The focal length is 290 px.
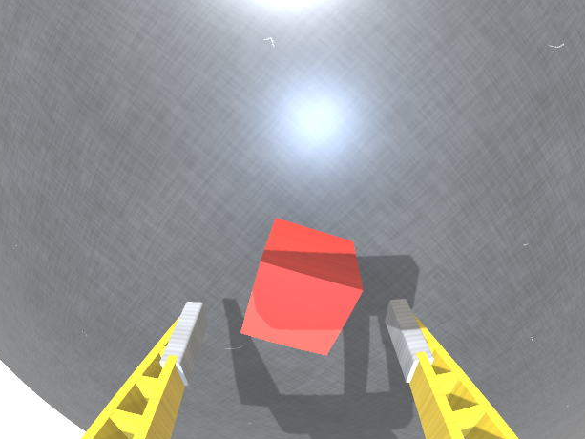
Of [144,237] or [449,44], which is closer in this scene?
[449,44]

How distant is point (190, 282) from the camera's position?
0.151 meters

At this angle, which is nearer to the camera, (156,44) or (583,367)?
(156,44)

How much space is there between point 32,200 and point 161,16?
14.7cm

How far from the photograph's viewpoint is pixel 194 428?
0.766 ft

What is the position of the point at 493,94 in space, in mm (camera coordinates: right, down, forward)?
(88, -55, 99)

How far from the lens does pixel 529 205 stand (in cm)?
11.6

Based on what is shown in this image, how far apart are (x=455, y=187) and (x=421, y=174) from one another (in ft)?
0.062

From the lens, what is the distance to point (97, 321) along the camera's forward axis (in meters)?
0.178

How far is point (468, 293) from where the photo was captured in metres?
0.140

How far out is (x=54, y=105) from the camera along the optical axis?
116 millimetres

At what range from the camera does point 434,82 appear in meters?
0.101

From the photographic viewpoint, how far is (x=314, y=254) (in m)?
0.112

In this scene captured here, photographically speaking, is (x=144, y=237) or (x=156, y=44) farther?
(x=144, y=237)

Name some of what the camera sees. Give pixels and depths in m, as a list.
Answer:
- cube (302, 288): 0.100 m

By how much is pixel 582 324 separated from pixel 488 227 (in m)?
0.168

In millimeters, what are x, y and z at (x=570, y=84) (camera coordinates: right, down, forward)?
(140, -68, 88)

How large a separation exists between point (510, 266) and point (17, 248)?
34.7 cm
